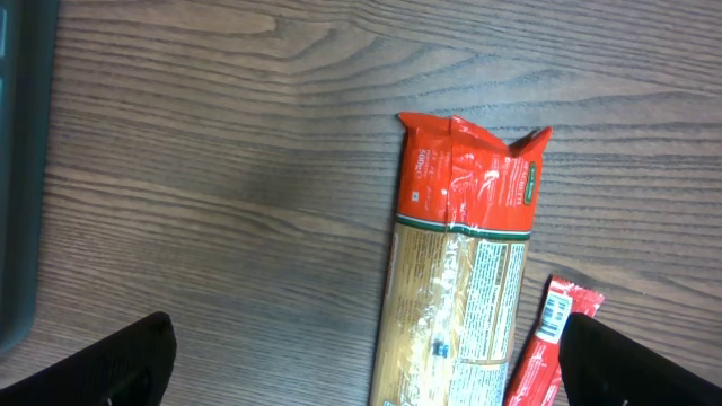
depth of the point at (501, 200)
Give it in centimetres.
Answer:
20.7 centimetres.
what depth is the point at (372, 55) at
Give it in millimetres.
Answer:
234 millimetres.
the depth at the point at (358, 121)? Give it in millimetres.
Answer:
239 millimetres.
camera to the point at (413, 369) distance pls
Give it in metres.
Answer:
0.227 metres.
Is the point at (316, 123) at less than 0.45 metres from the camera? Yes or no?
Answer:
Yes.
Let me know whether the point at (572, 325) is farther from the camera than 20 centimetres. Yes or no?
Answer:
No.
